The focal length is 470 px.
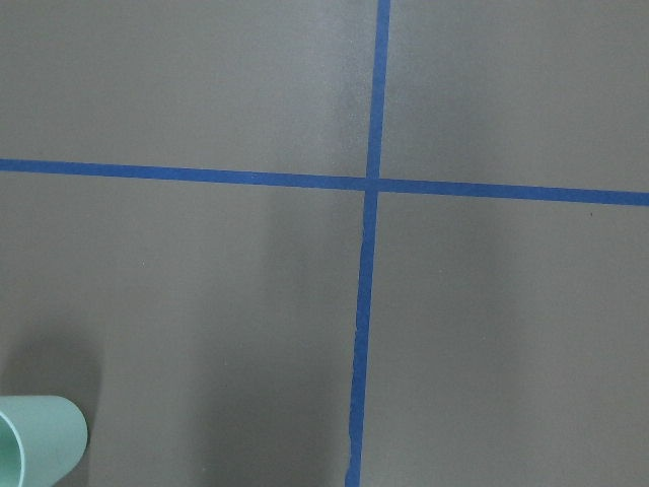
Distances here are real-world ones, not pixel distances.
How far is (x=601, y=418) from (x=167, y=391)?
0.31m

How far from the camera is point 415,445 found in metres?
0.33

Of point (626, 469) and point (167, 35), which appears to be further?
point (167, 35)

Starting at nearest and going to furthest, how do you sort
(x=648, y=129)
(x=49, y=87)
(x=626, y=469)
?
1. (x=626, y=469)
2. (x=648, y=129)
3. (x=49, y=87)

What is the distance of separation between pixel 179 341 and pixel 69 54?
0.26 meters

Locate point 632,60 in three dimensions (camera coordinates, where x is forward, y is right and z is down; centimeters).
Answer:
(35.9, 23.8, -14.0)

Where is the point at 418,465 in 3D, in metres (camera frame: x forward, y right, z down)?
(0.322, 0.065, 0.154)

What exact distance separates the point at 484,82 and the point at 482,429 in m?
0.26

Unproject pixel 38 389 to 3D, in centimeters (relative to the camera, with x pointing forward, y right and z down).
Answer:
(34.8, -21.4, 11.0)

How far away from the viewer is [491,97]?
1.189 feet

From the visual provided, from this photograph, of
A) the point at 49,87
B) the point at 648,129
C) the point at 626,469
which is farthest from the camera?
the point at 49,87

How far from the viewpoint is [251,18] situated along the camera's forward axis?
15.30 inches

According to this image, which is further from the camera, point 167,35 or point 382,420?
point 167,35

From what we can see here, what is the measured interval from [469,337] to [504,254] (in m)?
0.07

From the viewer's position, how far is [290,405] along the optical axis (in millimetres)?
335

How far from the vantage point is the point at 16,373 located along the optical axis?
0.35 meters

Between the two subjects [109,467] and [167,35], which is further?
[167,35]

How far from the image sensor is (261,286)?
351 millimetres

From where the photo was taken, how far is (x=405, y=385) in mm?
332

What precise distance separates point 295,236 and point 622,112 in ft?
0.87

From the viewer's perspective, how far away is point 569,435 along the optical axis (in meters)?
0.32

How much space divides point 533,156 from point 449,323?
141 mm

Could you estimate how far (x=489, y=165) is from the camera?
1.160 feet
